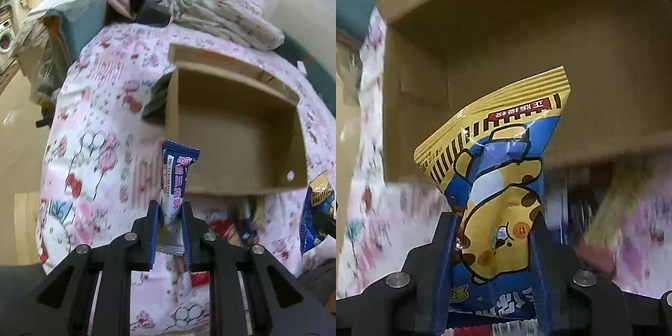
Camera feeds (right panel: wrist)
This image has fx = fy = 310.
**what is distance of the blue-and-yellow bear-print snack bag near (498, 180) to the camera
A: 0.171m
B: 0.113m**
B: 0.113m

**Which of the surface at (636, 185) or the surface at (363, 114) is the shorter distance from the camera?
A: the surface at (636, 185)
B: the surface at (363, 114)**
A: the surface at (636, 185)

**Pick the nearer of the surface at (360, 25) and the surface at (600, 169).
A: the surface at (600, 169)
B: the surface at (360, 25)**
A: the surface at (600, 169)

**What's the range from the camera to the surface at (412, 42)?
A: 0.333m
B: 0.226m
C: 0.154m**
A: 0.333m

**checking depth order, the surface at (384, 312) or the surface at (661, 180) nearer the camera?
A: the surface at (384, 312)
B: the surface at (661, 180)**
A: the surface at (384, 312)

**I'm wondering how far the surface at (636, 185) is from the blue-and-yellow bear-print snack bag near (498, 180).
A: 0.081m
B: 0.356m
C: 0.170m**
C: 0.170m

